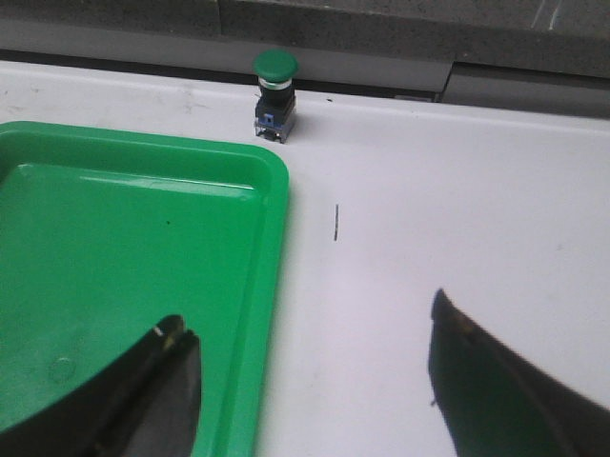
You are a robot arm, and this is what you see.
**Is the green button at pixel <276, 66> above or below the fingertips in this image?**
The green button at pixel <276, 66> appears above the fingertips in the image.

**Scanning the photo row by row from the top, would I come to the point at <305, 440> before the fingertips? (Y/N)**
N.

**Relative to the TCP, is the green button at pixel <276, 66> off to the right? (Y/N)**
N

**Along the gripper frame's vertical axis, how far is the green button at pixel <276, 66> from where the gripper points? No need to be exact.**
Shift 2 in up.

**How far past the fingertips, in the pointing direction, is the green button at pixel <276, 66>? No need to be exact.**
12 in or so.

